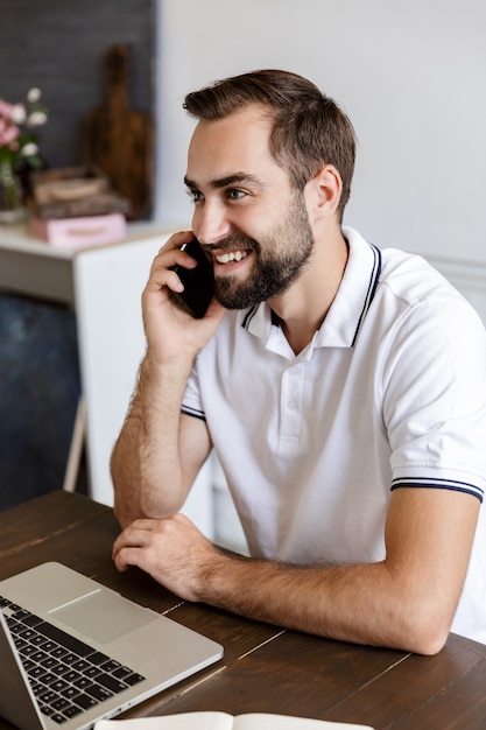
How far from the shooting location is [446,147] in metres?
2.27

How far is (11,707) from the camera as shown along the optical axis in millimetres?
1010

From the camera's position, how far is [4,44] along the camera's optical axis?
10.7 ft

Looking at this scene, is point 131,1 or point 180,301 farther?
point 131,1

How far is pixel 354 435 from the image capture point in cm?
146

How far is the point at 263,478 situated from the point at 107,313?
1.16 m

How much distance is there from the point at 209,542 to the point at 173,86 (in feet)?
5.88

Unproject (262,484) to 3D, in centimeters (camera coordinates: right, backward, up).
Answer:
(3, -160, -19)

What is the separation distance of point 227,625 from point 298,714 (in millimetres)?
210

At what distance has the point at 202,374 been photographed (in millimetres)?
1657

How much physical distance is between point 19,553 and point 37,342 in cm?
161

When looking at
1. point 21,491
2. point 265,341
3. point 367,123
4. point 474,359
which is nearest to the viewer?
point 474,359

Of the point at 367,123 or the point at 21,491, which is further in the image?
the point at 21,491

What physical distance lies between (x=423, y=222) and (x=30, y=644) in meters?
1.55

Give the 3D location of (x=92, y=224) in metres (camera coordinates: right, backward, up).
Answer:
(-0.41, -2.72, 0.39)

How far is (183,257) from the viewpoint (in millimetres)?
1617

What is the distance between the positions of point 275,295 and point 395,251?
205 mm

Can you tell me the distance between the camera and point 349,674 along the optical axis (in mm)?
1089

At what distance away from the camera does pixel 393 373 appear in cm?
139

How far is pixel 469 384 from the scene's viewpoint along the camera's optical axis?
4.29 feet

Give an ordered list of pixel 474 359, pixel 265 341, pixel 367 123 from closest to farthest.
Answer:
1. pixel 474 359
2. pixel 265 341
3. pixel 367 123

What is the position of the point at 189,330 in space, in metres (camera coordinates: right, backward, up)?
(-0.09, -1.62, 0.06)

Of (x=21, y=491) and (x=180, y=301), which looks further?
(x=21, y=491)
